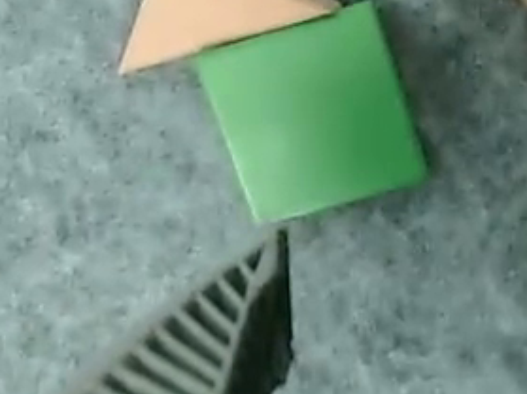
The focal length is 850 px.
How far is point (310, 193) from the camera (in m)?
0.145
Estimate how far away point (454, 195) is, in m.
0.152
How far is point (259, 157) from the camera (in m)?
0.146
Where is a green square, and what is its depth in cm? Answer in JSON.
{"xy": [310, 104], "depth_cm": 14.3}
